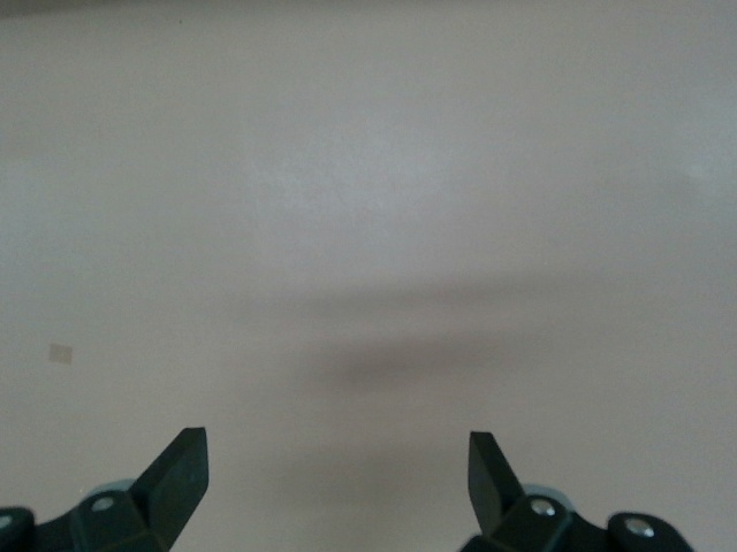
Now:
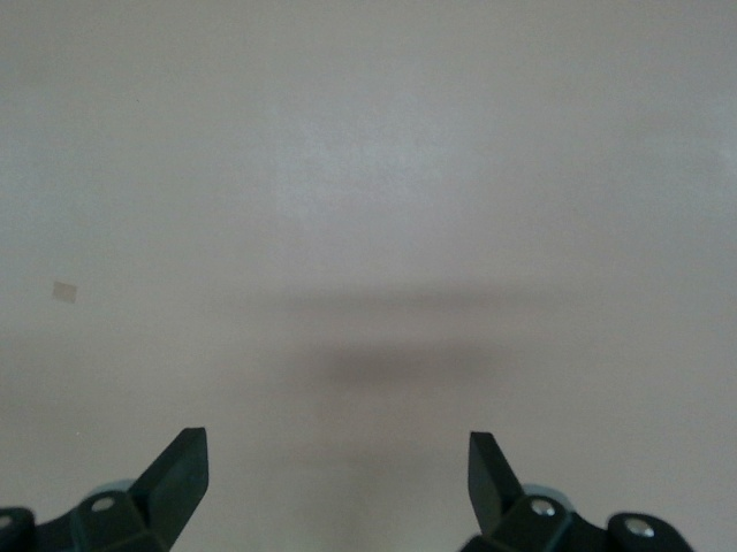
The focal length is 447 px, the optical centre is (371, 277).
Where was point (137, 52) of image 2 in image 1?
[118, 119]
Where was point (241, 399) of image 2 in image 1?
[239, 448]
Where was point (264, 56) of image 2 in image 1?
[239, 115]
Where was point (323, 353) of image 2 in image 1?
[316, 398]
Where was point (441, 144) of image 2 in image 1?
[417, 187]
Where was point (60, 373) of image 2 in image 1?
[60, 433]
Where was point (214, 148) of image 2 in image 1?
[197, 206]
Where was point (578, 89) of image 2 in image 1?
[547, 124]
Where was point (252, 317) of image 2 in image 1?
[245, 367]
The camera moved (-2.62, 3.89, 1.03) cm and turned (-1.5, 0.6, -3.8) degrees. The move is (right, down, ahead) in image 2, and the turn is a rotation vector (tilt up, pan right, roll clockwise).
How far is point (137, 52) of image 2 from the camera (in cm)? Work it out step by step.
Same point in image 1: (118, 119)
Lens distortion: small
Corrected for the turn = (118, 119) rotated by (1.5, -0.6, 3.8) degrees = (121, 88)
Parallax in y = 88 − 52 = 36 px
Pixels from centre = 88 − 277 = -189 px
Depth = (focal length × move down − pixels from centre × move ahead) ÷ parallax = (447 × 3.89 − (-189) × 1.03) ÷ 36 = (1738.83 − (-194.67)) ÷ 36 = 1933.5 ÷ 36 = 53.7 cm
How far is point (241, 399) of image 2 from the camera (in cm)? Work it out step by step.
Same point in image 1: (239, 448)
Lens distortion: small
Corrected for the turn = (239, 448) rotated by (1.5, -0.6, 3.8) degrees = (225, 426)
Parallax in y = 426 − 399 = 27 px
Pixels from centre = 426 − 277 = 149 px
Depth = (focal length × move down − pixels from centre × move ahead) ÷ parallax = (447 × 3.89 − 149 × 1.03) ÷ 27 = (1738.83 − 153.47) ÷ 27 = 1585.36 ÷ 27 = 58.7 cm
